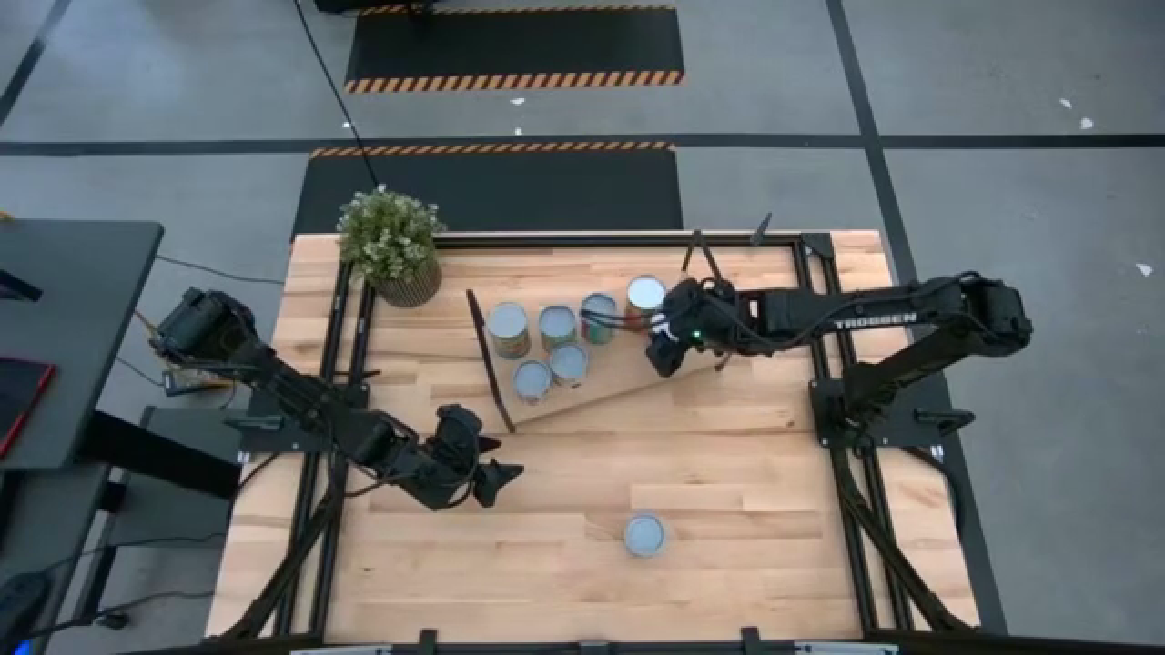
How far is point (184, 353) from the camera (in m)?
0.688
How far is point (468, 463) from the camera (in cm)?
86.5
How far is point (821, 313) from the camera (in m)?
0.717
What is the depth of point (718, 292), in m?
0.896
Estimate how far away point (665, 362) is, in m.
0.860
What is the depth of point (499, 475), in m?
0.821
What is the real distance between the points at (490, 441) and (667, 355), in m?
0.329
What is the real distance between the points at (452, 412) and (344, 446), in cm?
16.7
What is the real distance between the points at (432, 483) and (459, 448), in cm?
10.1
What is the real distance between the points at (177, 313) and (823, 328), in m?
0.781
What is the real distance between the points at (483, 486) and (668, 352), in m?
0.330
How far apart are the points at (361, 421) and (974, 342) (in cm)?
76.3
